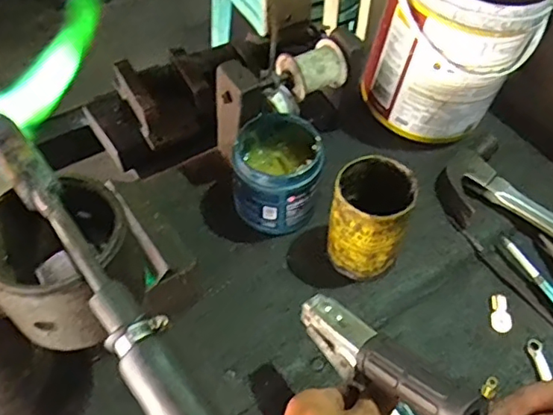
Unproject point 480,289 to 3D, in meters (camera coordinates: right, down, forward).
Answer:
(0.218, 0.088, 0.580)

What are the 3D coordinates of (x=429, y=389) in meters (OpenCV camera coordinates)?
(0.094, 0.113, 0.338)

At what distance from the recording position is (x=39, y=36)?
89.20 inches

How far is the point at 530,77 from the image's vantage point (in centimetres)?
70.9

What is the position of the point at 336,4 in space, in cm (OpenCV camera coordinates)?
(15.6, -52.1, 141.7)

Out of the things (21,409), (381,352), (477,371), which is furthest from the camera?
(477,371)

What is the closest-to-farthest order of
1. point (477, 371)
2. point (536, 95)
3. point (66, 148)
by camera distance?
point (477, 371)
point (536, 95)
point (66, 148)

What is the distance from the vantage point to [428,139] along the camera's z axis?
0.701 meters

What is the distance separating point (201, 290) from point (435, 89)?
34.5 cm

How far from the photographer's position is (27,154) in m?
0.342

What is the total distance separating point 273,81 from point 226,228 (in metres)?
0.167

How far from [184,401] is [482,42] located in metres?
0.477

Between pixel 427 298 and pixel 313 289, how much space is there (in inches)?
4.72

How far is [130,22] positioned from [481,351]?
2.092m

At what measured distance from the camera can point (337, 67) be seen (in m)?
0.603

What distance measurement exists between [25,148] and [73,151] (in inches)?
29.14

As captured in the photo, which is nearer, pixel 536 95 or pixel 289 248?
pixel 289 248

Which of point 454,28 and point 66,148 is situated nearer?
point 454,28

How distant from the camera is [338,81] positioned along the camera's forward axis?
0.617 meters

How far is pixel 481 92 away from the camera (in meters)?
0.636

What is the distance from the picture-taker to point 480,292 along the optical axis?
22.79 inches

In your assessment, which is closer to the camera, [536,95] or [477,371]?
[477,371]

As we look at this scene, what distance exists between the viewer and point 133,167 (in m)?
0.923
